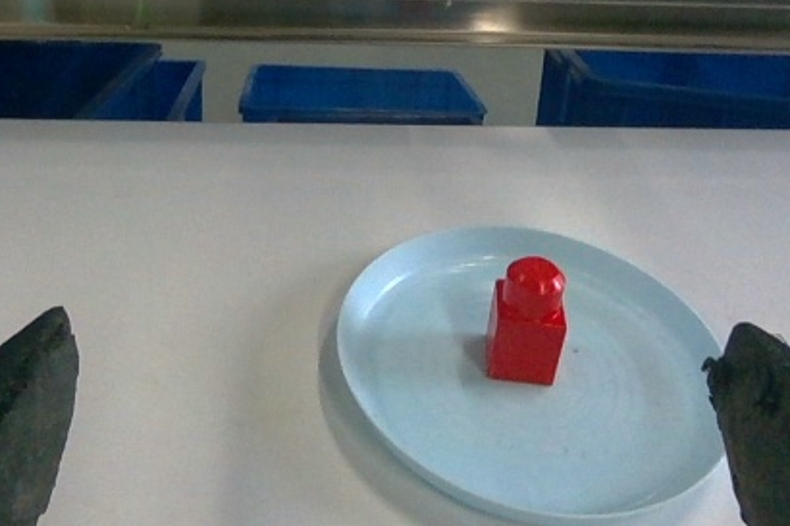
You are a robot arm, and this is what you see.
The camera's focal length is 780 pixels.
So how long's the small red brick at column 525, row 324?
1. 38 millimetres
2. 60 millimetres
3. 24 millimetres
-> 2. 60 millimetres
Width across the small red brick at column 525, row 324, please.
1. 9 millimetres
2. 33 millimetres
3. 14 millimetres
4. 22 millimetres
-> 2. 33 millimetres
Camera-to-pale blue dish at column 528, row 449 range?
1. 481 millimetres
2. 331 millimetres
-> 2. 331 millimetres
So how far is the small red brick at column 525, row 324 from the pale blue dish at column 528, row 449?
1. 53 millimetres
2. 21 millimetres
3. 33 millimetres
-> 1. 53 millimetres
